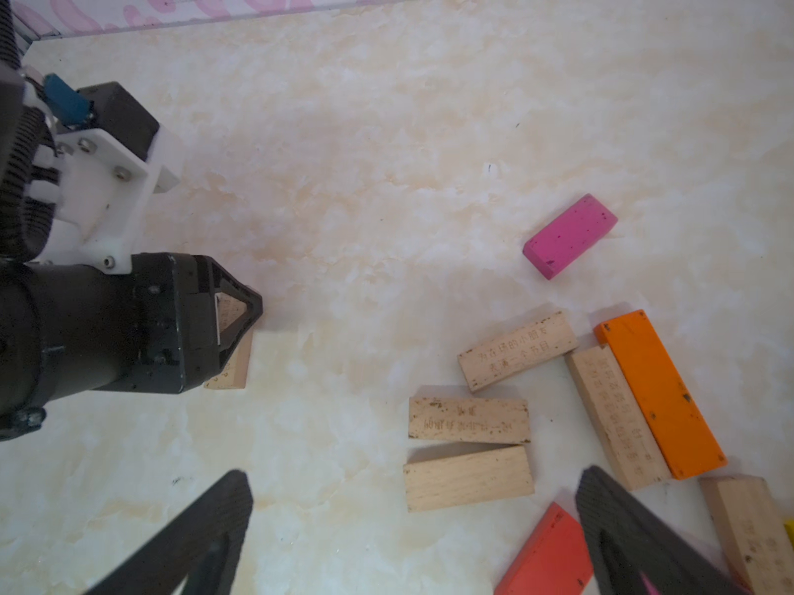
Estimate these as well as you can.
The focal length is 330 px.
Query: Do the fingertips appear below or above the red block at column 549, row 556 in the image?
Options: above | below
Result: above
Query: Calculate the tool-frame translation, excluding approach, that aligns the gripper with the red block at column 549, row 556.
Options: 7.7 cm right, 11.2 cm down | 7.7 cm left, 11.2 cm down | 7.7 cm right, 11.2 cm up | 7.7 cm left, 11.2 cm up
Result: 7.7 cm right, 11.2 cm down
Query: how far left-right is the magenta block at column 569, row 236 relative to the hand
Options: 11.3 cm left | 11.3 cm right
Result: 11.3 cm right
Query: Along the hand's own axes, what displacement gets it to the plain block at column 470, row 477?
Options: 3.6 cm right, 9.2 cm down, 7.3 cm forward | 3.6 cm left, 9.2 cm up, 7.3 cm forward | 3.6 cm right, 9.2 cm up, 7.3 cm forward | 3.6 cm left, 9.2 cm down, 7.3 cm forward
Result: 3.6 cm right, 9.2 cm down, 7.3 cm forward
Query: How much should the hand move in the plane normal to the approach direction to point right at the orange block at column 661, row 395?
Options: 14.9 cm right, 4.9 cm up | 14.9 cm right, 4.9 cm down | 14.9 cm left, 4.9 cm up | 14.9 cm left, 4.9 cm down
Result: 14.9 cm right, 4.9 cm down
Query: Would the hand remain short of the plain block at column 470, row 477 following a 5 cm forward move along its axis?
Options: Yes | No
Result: Yes
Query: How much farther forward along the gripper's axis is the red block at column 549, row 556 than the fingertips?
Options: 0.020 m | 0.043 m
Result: 0.043 m
